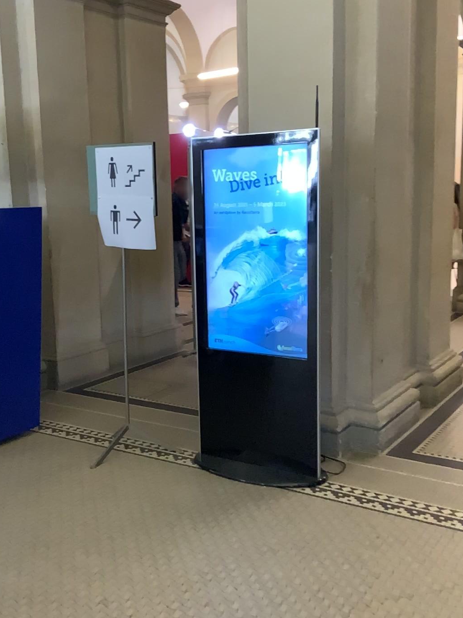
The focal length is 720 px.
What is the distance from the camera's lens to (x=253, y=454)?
158 inches

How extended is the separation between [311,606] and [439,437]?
2023mm

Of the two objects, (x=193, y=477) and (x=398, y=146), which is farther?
(x=398, y=146)

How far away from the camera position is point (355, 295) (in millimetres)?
4151

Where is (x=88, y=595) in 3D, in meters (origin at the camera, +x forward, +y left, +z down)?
(2.75, 0.55, 1.10)

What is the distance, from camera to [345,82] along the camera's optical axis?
3.97m

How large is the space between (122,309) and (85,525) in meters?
1.34

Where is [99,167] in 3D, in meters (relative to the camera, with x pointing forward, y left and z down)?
(4.03, 0.75, -0.80)

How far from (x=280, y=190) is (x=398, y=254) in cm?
127

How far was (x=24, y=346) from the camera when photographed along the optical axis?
14.7 ft

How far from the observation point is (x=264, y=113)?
420 cm

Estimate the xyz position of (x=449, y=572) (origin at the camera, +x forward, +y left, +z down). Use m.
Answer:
(2.90, -0.87, 1.05)

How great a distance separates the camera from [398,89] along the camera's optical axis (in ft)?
14.2

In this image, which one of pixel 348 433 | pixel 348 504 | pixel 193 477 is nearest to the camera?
pixel 348 504

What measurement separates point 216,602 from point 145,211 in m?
2.23

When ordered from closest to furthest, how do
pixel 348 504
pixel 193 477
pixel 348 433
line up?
1. pixel 348 504
2. pixel 193 477
3. pixel 348 433

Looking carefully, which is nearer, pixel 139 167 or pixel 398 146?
pixel 139 167

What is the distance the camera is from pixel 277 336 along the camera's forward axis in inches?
152

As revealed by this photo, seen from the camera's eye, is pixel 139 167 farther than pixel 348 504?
Yes

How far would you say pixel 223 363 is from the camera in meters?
4.07

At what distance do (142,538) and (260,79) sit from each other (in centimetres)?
260

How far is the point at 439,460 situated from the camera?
4.07 m

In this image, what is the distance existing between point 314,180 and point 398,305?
145 centimetres
